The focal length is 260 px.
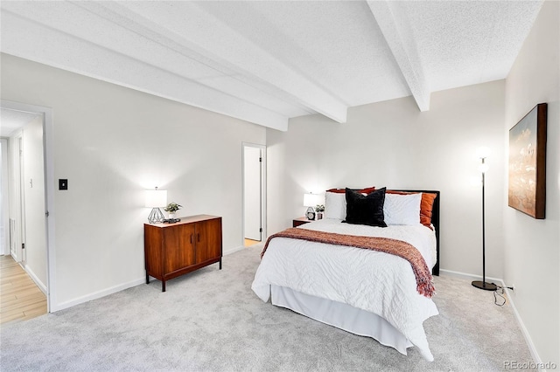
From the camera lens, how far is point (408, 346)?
1.95 meters

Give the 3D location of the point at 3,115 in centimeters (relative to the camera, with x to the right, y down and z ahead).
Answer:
(-305, -78, 290)

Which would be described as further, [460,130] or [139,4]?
[460,130]

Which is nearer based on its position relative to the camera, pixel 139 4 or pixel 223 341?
pixel 139 4

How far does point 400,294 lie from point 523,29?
2.39 m

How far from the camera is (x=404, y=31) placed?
2.05m

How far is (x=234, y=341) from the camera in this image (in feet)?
7.06

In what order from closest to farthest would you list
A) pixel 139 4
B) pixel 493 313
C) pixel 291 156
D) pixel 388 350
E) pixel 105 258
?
pixel 139 4 < pixel 388 350 < pixel 493 313 < pixel 105 258 < pixel 291 156

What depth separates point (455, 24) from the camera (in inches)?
82.7

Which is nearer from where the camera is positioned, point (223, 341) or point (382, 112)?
point (223, 341)

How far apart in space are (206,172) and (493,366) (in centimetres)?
389

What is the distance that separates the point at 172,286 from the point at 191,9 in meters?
2.94

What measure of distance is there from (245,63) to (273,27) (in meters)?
0.41

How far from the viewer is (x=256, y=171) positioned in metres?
5.50

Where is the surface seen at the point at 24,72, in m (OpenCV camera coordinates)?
(-2.38, -1.07, 2.45)

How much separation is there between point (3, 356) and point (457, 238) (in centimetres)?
478

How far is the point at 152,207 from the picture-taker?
10.7 ft

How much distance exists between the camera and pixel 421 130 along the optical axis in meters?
3.76

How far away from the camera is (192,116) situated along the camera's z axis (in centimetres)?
398

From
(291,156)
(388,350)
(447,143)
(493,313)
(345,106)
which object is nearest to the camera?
(388,350)

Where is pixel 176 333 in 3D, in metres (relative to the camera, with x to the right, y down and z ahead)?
(-0.89, 1.27, 2.26)

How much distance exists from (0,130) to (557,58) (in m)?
6.12

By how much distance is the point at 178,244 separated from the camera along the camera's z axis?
3.28 m
